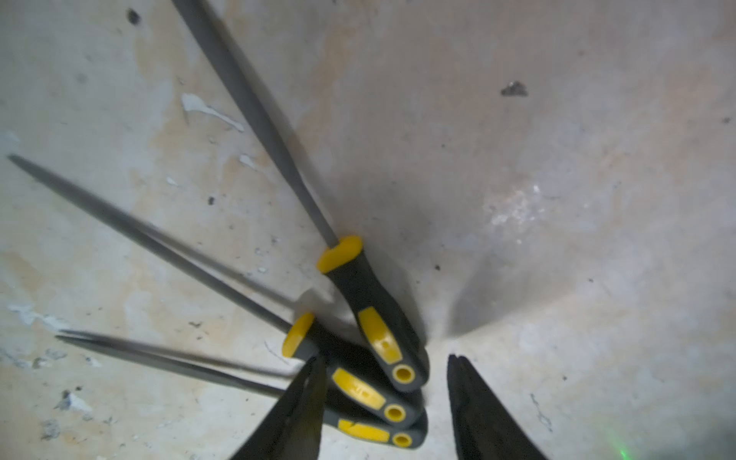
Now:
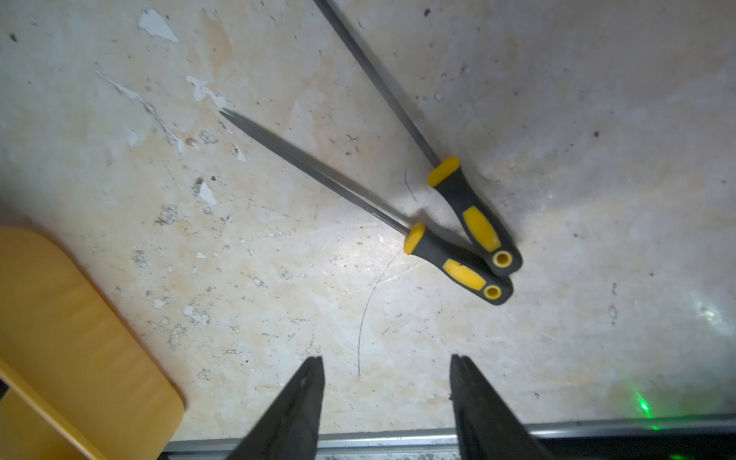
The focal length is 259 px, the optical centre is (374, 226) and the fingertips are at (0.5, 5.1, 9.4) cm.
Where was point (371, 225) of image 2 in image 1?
[255, 396]
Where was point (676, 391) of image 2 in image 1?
out of view
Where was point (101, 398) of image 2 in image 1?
out of view
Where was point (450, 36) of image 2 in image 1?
[245, 216]
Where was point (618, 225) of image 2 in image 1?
[505, 342]
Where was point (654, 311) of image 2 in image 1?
[586, 410]
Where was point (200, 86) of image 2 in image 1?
[25, 311]
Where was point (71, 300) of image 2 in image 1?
out of view
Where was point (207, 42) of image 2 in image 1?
[13, 272]
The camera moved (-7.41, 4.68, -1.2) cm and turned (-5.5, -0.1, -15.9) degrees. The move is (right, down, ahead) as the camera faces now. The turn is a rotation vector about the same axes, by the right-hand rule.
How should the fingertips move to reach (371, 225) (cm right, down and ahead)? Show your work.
Same point in image 1: (255, 396)
Lens distortion: small
With the camera's turn undone = (255, 396) rotated by (5.5, 0.1, 15.9) degrees = (225, 326)
Disparity in x = 225 - 371 = -146 px
Pixels from centre = 225 - 374 = -149 px
Depth = (focal length × move right - pixels from centre × move ahead) / disparity = (259 × (-7.41) - (-149) × (-1.2)) / (-146) = (-1919.19 - 178.8) / (-146) = -2097.99 / (-146) = 14.4 cm
Right of the camera = (x - centre x) × depth / focal length = (371 - 374) × 14.4 / 259 = -0.2 cm
Down from the camera = (y - centre y) × depth / focal length = (225 - 226) × 14.4 / 259 = -0.1 cm
From the fingertips = (right, down, depth) - fingertips = (-0.2, -0.1, 14.4) - (0.5, 5.1, 9.4) = (-0.7, -5.2, 5.0) cm
If I closed now, would that point be between the fingertips? no
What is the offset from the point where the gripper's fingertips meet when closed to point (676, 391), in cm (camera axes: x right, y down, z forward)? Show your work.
Same point in image 1: out of view, so can't triangulate
Estimated depth ≈ 15.2 cm
Right of the camera ≈ 17.8 cm
Down from the camera ≈ 9.1 cm
From the fingertips = (right, down, depth) - fingertips = (17.8, 9.1, 15.2) - (0.5, 5.1, 9.4) = (17.3, 4.0, 5.8) cm
If I closed now, would that point be between the fingertips? no
